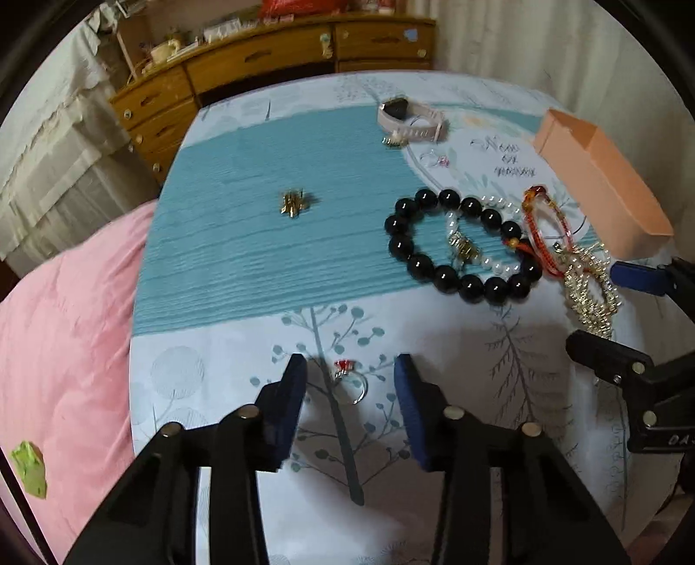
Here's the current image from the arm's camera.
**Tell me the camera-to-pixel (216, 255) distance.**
166 millimetres

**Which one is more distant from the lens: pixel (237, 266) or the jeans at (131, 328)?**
Not visible

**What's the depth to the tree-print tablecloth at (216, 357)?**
136 millimetres

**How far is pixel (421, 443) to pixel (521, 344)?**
99 millimetres

